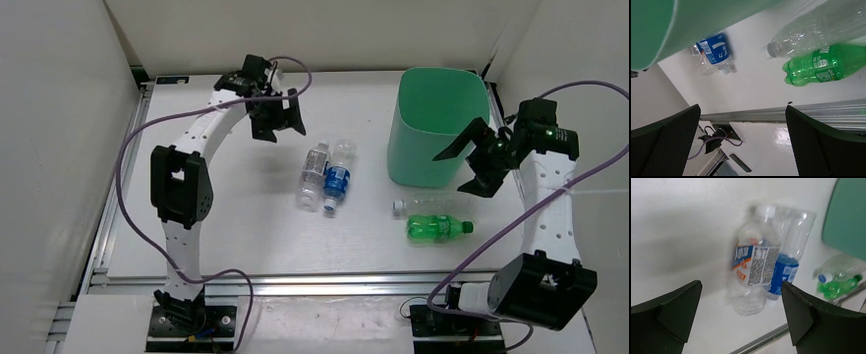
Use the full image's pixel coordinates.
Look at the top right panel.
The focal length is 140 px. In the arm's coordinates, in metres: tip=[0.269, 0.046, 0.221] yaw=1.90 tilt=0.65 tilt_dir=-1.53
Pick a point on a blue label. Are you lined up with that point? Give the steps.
Blue label: pixel (715, 49)
Spot straight below the gripper: (799, 51)
Gap right in the picture ≈ -0.216 m
Gap up in the picture ≈ -0.057 m
Picture right, in the arm's axes = (cos(yaw), sin(yaw)) = (cos(1.90), sin(1.90)) = (-0.323, 0.946)
Picture up, in the arm's axes = (-sin(yaw), cos(yaw)) = (-0.946, -0.323)
Move = gap right × picture right + gap up × picture up = -0.216 × (-0.323, 0.946) + (-0.057) × (-0.946, -0.323) = (0.124, -0.186) m
New position = tip + move = (0.269, 0.046) + (0.124, -0.186) = (0.393, -0.140) m
Distance to move = √(0.124² + (-0.186)²) = 0.224 m
Lined up (within 0.02 m)? 0.224 ≥ 0.02, so no
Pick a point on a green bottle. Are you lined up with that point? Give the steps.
Green bottle: pixel (821, 66)
Spot straight below the gripper: (799, 51)
Gap right in the picture ≈ 0.043 m
Gap up in the picture ≈ -0.010 m
Picture right, in the arm's axes = (cos(yaw), sin(yaw)) = (cos(1.90), sin(1.90)) = (-0.323, 0.946)
Picture up, in the arm's axes = (-sin(yaw), cos(yaw)) = (-0.946, -0.323)
Move = gap right × picture right + gap up × picture up = 0.043 × (-0.323, 0.946) + (-0.010) × (-0.946, -0.323) = (-0.004, 0.044) m
New position = tip + move = (0.269, 0.046) + (-0.004, 0.044) = (0.265, 0.090) m
Distance to move = √((-0.004)² + 0.044²) = 0.044 m
Lined up (within 0.02 m)? 0.044 ≥ 0.02, so no
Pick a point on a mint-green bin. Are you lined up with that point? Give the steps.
Mint-green bin: pixel (686, 22)
Spot straight below the gripper: (799, 51)
Gap right in the picture ≈ -0.005 m
Gap up in the picture ≈ 0.090 m
Picture right, in the arm's axes = (cos(yaw), sin(yaw)) = (cos(1.90), sin(1.90)) = (-0.323, 0.946)
Picture up, in the arm's axes = (-sin(yaw), cos(yaw)) = (-0.946, -0.323)
Move = gap right × picture right + gap up × picture up = -0.005 × (-0.323, 0.946) + 0.090 × (-0.946, -0.323) = (-0.084, -0.034) m
New position = tip + move = (0.269, 0.046) + (-0.084, -0.034) = (0.185, 0.012) m
Distance to move = √((-0.084)² + (-0.034)²) = 0.091 m
Lined up (within 0.02 m)? 0.091 ≥ 0.02, so no
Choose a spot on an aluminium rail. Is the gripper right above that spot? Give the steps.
Aluminium rail: pixel (778, 112)
Spot straight below the gripper: (799, 51)
Gap right in the picture ≈ -0.034 m
Gap up in the picture ≈ -0.235 m
Picture right, in the arm's axes = (cos(yaw), sin(yaw)) = (cos(1.90), sin(1.90)) = (-0.323, 0.946)
Picture up, in the arm's axes = (-sin(yaw), cos(yaw)) = (-0.946, -0.323)
Move = gap right × picture right + gap up × picture up = -0.034 × (-0.323, 0.946) + (-0.235) × (-0.946, -0.323) = (0.233, 0.044) m
New position = tip + move = (0.269, 0.046) + (0.233, 0.044) = (0.502, 0.090) m
Distance to move = √(0.233² + 0.044²) = 0.237 m
Lined up (within 0.02 m)? 0.237 ≥ 0.02, so no
